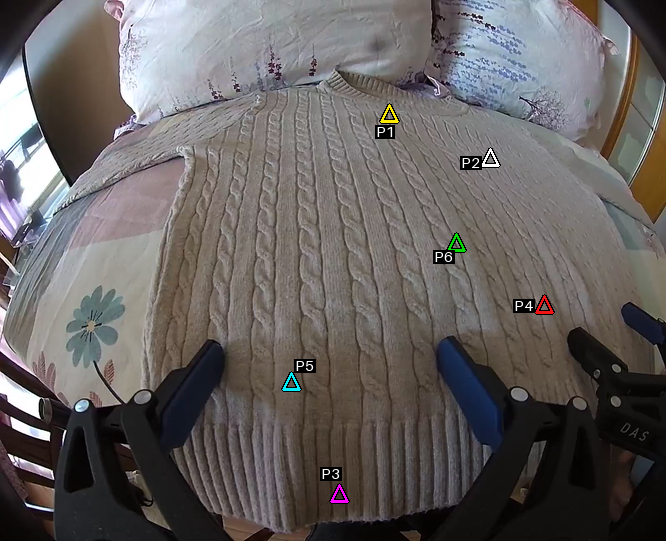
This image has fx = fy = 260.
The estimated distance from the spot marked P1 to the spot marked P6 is 20.5cm.
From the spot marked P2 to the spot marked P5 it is 27.8cm.
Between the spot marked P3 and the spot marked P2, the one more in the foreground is the spot marked P3.
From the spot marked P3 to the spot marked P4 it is 15.6cm.
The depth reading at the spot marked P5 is 10.3cm.
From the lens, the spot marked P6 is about 14.6cm away.
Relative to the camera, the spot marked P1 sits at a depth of 25.6cm.
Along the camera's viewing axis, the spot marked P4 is 12.0cm out.
